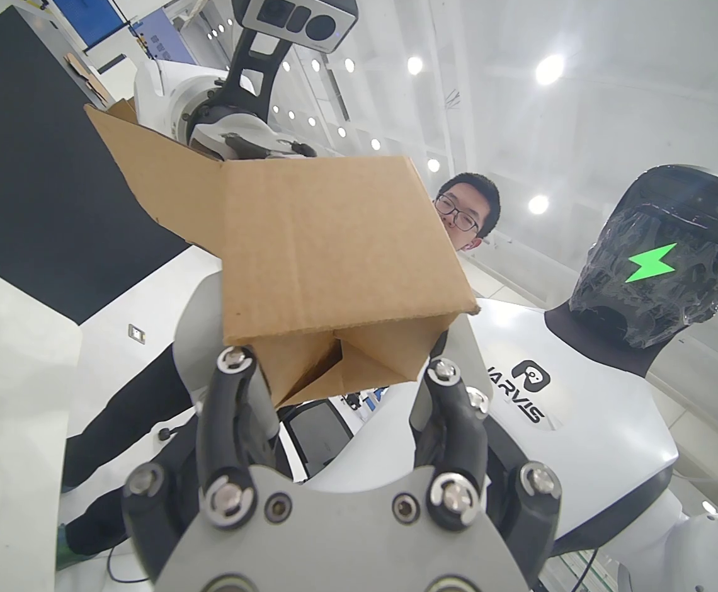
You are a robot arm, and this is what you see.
Check if the spot at pixel column 57, row 194 is closer to camera than the spot at pixel column 419, row 4. Yes.
the spot at pixel column 518, row 122 further than 70 inches from cam Yes.
The spot at pixel column 262, row 418 or the spot at pixel column 119, row 526, which one's closer? Reply in plain English. The closer one is the spot at pixel column 262, row 418.
Depth reading at the spot at pixel column 324, row 131? Reply in plain English. Looks like 260.7 inches.
What depth would a depth sensor at the camera report for the spot at pixel column 68, row 224? Reply in plain English. The camera is 31.4 inches from the spot at pixel column 68, row 224.
Not the pixel distance, the real one: how far is the spot at pixel column 419, row 4 from the spot at pixel column 324, row 131? Reply in plain English. Somewhere around 140.6 inches.
